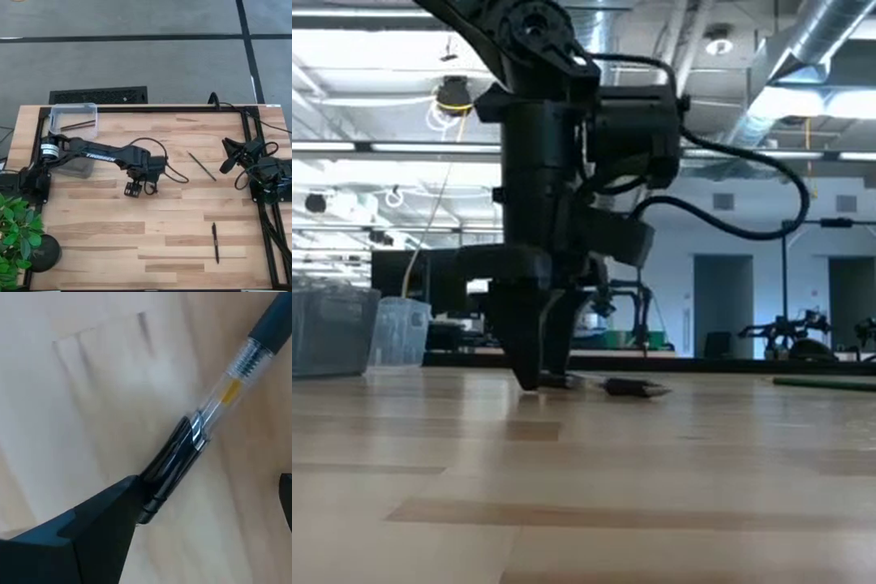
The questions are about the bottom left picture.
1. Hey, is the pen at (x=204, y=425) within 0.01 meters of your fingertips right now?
no
